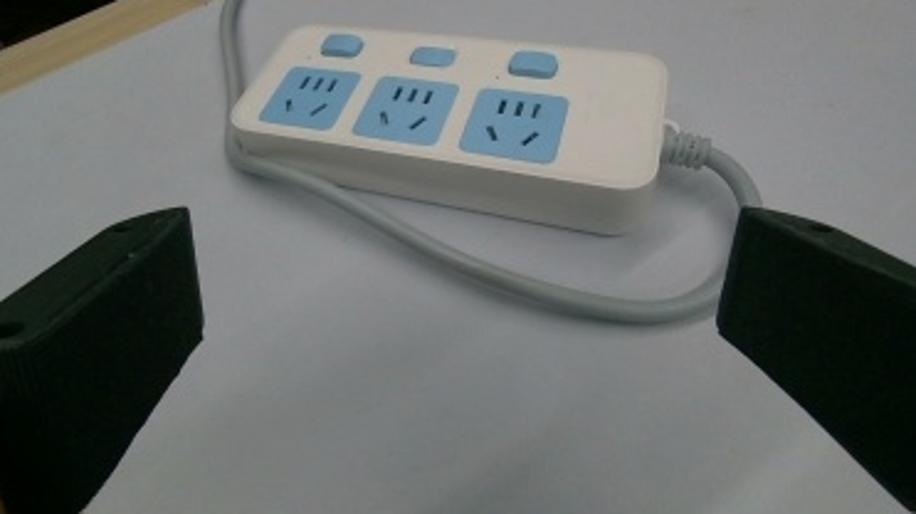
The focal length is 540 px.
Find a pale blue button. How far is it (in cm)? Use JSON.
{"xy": [428, 55], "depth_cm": 22.3}
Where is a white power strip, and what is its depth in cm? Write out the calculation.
Pixel: (502, 127)
Endpoints: (248, 90), (659, 149)
Size in the image = √((659 - 248)² + (149 - 90)²) = 415 px
True size ≈ 16.3 cm
Depth = focal length · true size / size in the image = 540 · 16.3 / 415 = 21.2 cm
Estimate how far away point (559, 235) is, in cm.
19.8
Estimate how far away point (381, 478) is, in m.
0.158
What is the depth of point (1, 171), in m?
0.264
